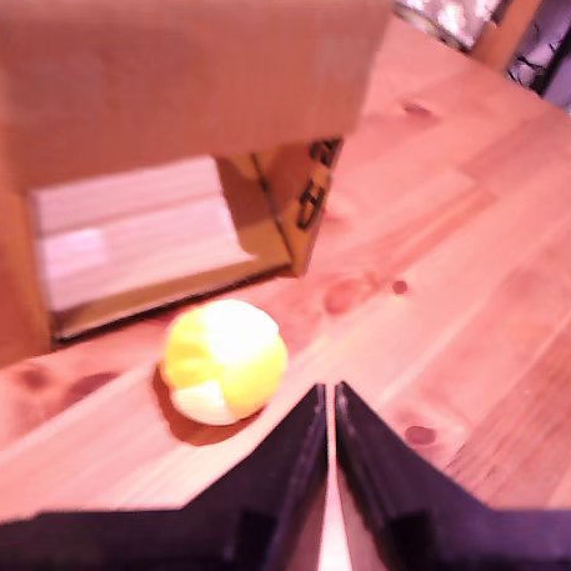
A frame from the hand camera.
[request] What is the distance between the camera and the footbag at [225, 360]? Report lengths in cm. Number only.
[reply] 24.5
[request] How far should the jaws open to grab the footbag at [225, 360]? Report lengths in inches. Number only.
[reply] 2.2
